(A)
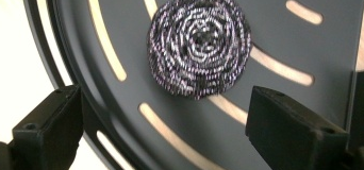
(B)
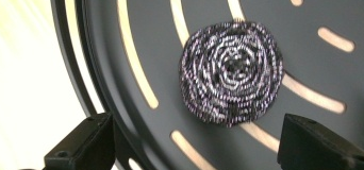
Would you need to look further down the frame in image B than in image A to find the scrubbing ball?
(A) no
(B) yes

(B) yes

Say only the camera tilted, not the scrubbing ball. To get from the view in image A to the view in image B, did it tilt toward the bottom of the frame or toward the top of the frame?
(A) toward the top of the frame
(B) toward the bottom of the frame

(A) toward the top of the frame

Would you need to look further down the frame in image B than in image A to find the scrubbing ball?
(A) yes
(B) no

(A) yes

